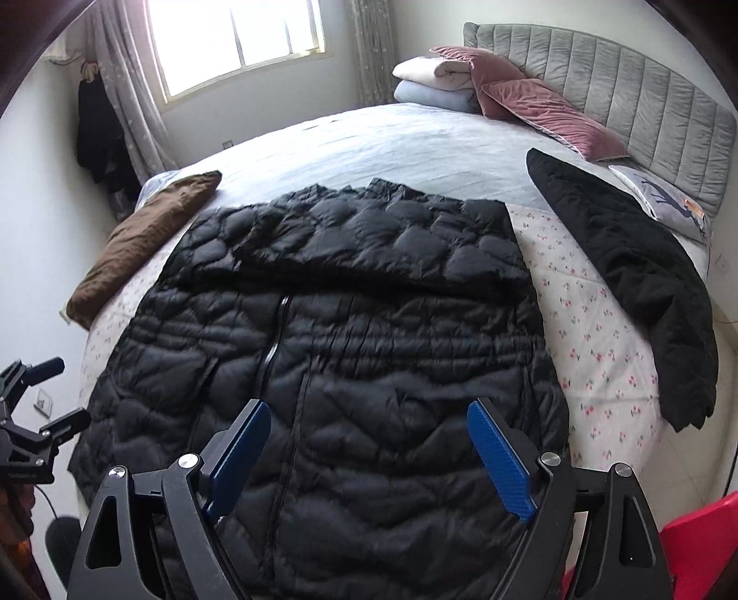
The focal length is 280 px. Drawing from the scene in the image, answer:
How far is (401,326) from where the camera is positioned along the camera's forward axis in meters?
0.29

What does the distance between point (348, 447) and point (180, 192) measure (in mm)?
904

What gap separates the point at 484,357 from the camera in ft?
0.83

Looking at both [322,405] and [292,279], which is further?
[292,279]

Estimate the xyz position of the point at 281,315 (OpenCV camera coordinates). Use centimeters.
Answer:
(-10.5, -0.9, 33.0)

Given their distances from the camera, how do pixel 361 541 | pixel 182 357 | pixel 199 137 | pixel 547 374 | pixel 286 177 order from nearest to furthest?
1. pixel 361 541
2. pixel 547 374
3. pixel 182 357
4. pixel 286 177
5. pixel 199 137

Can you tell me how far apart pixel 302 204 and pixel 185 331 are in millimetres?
267

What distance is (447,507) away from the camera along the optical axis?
0.18 meters

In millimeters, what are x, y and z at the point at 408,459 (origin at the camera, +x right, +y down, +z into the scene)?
(31, 109, 210)

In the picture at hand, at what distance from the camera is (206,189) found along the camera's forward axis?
695mm

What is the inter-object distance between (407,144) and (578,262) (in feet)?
2.17

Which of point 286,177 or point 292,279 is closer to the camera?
point 292,279

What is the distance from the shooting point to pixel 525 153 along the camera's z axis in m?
0.71

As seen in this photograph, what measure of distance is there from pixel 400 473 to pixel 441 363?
10.8 cm

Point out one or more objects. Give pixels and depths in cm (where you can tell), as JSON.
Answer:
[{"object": "grey headboard", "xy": [646, 106]}, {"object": "chest", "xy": [378, 240], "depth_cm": 34.7}]

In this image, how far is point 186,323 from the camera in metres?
0.34

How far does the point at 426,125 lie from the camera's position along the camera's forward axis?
3.111 ft

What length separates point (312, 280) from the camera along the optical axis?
1.151ft
